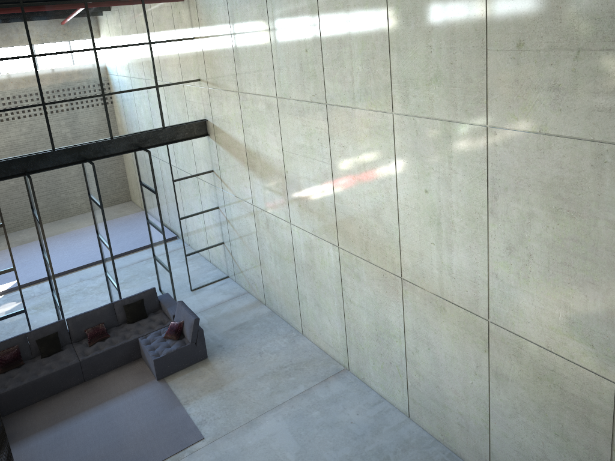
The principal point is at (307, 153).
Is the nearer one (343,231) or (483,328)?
(483,328)

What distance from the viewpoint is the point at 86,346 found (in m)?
9.58

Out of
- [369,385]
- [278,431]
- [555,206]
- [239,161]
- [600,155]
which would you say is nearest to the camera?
[600,155]

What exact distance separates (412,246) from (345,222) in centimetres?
141

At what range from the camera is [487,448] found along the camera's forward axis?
650 centimetres

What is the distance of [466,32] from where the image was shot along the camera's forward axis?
5.40 meters

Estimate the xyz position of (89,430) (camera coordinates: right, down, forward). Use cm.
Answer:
(-336, 426, 810)

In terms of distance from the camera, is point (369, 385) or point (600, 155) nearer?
point (600, 155)

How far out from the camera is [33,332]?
941 centimetres

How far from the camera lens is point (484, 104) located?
541 cm

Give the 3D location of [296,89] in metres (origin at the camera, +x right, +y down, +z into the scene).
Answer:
(-0.17, -1.01, 8.29)

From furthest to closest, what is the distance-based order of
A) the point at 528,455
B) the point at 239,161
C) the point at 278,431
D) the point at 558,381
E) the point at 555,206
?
the point at 239,161
the point at 278,431
the point at 528,455
the point at 558,381
the point at 555,206

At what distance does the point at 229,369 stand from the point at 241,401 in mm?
879

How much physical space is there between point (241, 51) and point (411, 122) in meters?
4.27

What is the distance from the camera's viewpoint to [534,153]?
5.07m

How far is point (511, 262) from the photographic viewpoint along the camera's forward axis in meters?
5.57

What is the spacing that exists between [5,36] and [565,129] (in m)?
9.03

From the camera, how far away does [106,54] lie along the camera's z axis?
10238mm

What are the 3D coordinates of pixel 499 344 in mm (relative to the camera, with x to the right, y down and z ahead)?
(2174, 2169, 5972)

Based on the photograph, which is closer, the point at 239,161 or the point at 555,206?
the point at 555,206

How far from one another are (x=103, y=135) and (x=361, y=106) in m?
5.84

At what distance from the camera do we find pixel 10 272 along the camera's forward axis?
988 centimetres

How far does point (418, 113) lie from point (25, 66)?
7255mm
